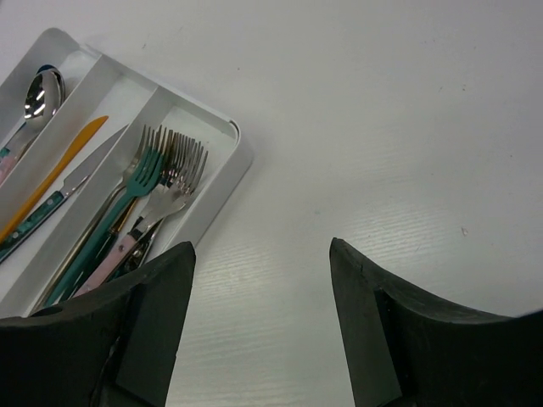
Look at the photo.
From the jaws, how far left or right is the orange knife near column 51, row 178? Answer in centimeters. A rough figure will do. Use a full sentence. I need to move sideways to line up with the orange knife near column 51, row 178, and the move is 22 centimetres to the left.
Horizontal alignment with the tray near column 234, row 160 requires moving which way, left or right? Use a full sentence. In the photo, the tray near column 234, row 160 is found to the left of the gripper.
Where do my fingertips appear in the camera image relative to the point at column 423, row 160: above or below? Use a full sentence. In the camera image, the fingertips are below the point at column 423, row 160.
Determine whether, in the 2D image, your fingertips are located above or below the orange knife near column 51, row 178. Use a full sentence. In the 2D image, the fingertips are below the orange knife near column 51, row 178.
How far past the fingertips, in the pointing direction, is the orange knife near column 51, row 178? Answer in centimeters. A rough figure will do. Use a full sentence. In the gripper's forward direction, the gap from the tips to the orange knife near column 51, row 178 measures 16 centimetres.
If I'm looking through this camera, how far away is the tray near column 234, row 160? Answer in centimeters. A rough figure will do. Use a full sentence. Relative to the camera, the tray near column 234, row 160 sits at a depth of 28 centimetres.
